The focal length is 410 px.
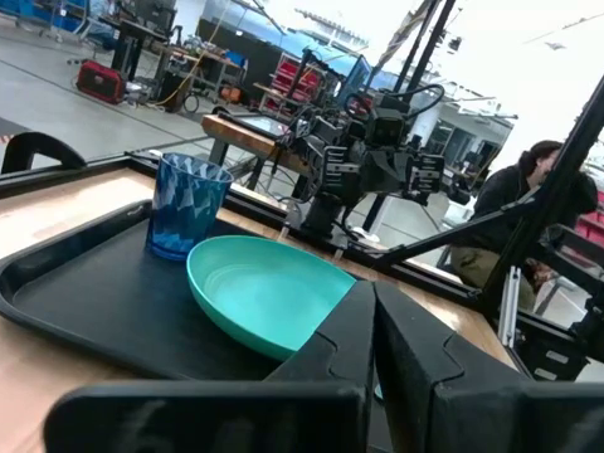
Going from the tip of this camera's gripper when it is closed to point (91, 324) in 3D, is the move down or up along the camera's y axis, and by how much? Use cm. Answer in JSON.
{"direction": "down", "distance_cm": 6.4}

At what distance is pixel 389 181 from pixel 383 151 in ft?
0.143

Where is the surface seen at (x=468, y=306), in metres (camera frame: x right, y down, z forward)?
(0.322, 0.154, 0.759)

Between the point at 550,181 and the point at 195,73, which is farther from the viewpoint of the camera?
the point at 195,73

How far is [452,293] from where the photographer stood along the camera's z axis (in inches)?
30.00

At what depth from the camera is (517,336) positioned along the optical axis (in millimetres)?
751

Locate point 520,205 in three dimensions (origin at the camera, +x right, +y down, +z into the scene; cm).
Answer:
(39.6, -3.8, 70.5)

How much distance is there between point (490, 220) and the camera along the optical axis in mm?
714

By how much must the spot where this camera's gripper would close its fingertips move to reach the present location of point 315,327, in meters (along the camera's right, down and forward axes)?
(-0.004, 0.098, 0.369)

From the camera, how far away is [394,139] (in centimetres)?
59.4

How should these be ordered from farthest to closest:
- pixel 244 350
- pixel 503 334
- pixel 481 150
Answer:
pixel 481 150 > pixel 503 334 > pixel 244 350

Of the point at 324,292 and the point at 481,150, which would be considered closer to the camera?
the point at 324,292

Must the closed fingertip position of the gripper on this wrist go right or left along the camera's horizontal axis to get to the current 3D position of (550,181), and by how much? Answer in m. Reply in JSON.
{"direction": "right", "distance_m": 0.423}

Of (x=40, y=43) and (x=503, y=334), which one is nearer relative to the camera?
(x=503, y=334)

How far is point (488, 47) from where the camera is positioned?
15.208 ft

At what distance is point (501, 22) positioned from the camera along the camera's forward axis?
454.4 cm

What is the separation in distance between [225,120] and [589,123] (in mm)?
1497

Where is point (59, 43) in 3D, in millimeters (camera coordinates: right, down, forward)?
(-3270, -2487, 5823)

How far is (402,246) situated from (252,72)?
4.870 meters

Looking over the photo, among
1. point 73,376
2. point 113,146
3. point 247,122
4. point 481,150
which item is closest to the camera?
point 73,376

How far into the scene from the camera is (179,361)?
1.172 feet

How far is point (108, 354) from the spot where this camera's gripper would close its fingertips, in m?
0.274

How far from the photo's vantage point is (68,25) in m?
5.660

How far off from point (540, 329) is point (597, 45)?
4790 millimetres

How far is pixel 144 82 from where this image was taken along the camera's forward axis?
5585mm

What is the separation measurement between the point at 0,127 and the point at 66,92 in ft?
5.888

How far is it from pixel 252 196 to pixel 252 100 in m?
4.717
